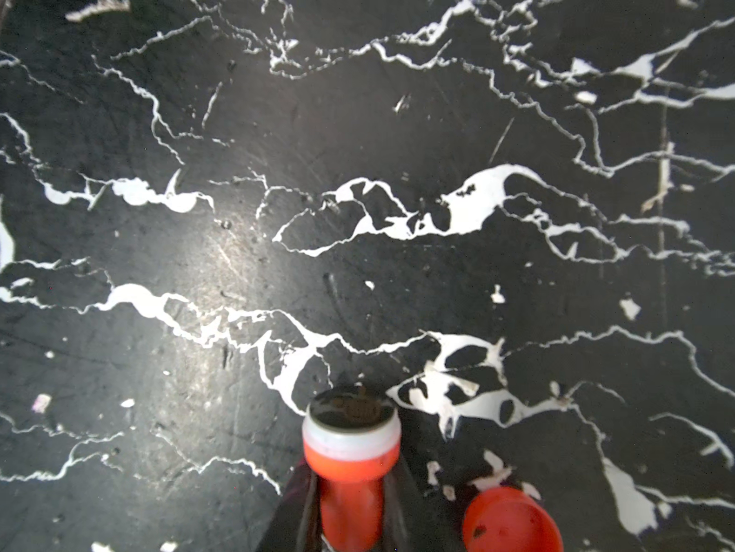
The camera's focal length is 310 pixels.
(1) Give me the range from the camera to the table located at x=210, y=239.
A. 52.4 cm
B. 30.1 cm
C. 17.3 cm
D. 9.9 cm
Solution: D. 9.9 cm
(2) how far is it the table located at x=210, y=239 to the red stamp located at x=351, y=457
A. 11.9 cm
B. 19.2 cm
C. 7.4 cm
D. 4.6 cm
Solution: C. 7.4 cm
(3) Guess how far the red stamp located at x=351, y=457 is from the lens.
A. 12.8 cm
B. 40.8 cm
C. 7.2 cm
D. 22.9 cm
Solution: C. 7.2 cm
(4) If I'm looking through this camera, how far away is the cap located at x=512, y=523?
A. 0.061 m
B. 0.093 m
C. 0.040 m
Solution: B. 0.093 m
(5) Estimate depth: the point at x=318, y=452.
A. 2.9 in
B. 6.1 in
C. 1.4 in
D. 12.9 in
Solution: A. 2.9 in
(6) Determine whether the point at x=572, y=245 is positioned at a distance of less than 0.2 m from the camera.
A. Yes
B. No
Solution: A. Yes
